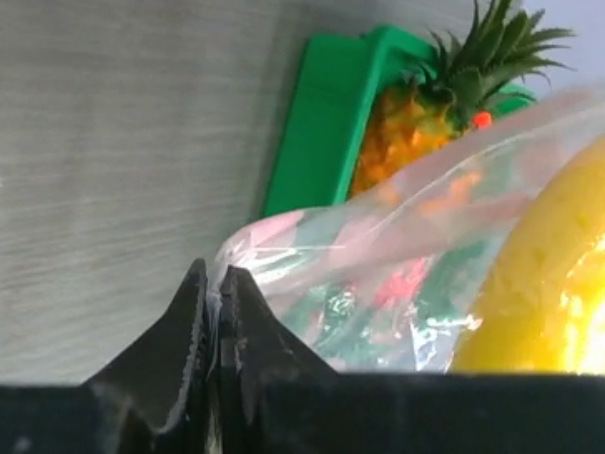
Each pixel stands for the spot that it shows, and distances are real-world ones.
How far off is the point at (138, 389) from the point at (519, 350)? Answer: approximately 113 mm
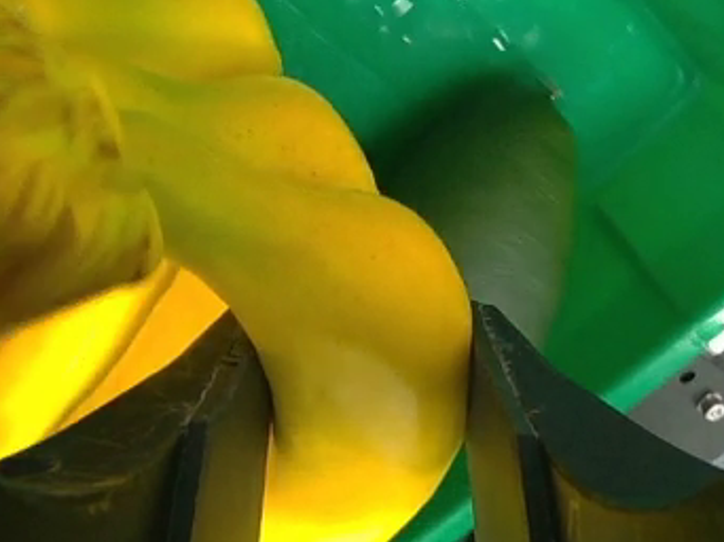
How far off is the point at (428, 350) from the point at (413, 530)? Answer: approximately 133 mm
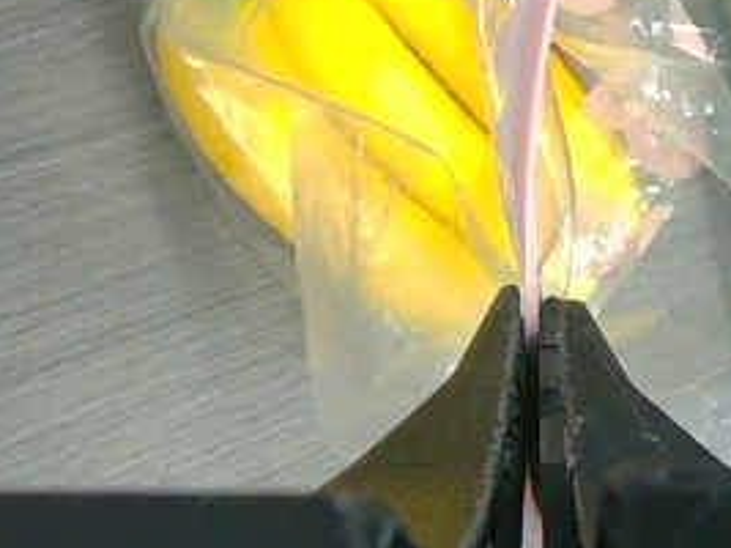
How far off is the point at (212, 409) from the point at (253, 50)? Answer: approximately 120 mm
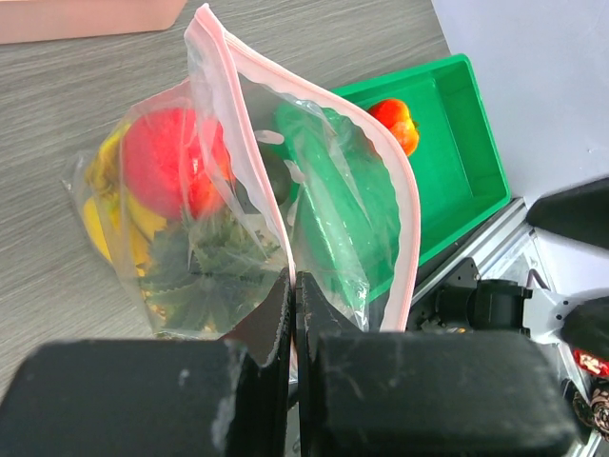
How far off is the point at (71, 288) from the point at (474, 81)? Answer: approximately 608 mm
